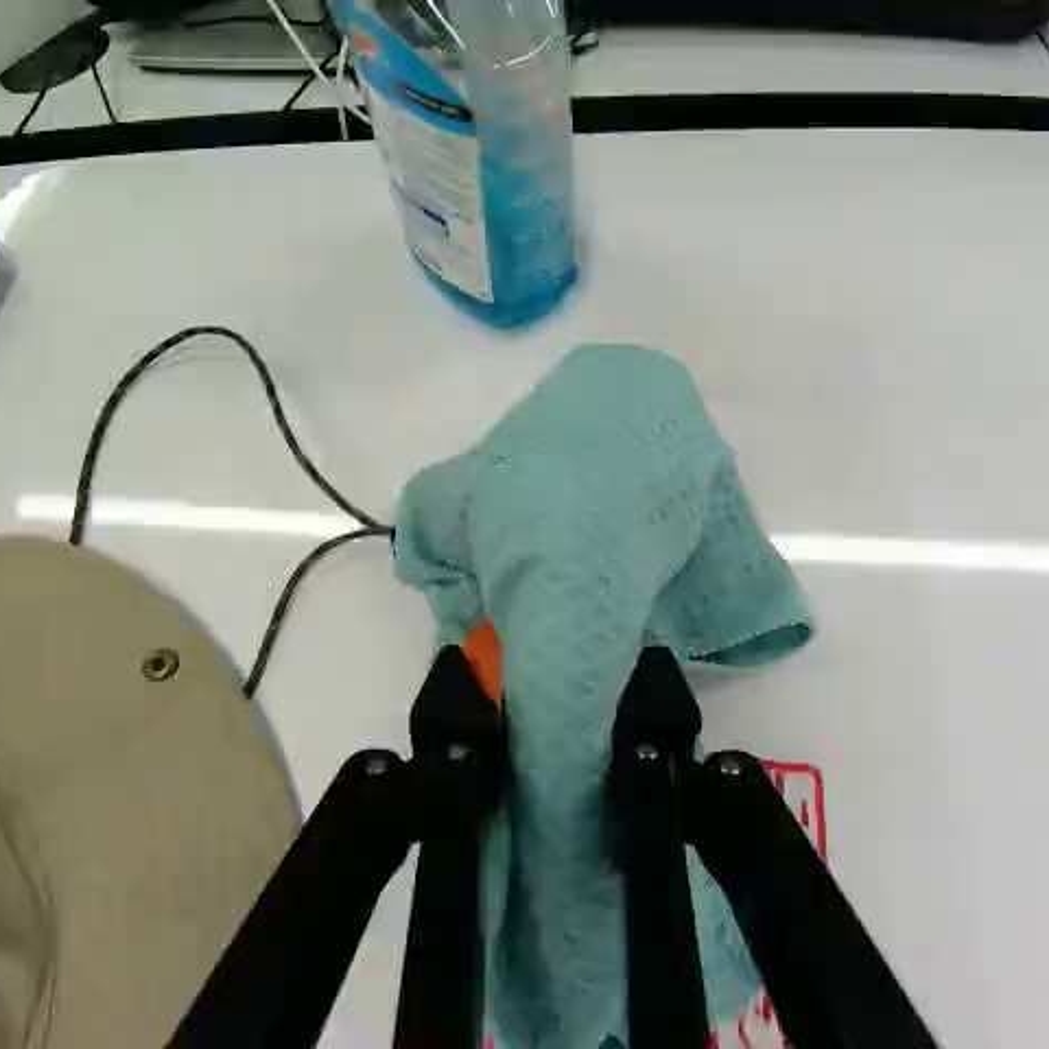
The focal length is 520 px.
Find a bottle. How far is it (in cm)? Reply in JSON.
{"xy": [464, 77], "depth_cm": 17.2}
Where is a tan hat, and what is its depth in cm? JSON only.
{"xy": [64, 809], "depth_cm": 18.5}
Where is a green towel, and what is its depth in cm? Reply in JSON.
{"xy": [595, 525], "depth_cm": 12.0}
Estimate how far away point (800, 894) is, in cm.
9.5
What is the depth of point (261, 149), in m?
0.34
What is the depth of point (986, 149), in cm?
30.3
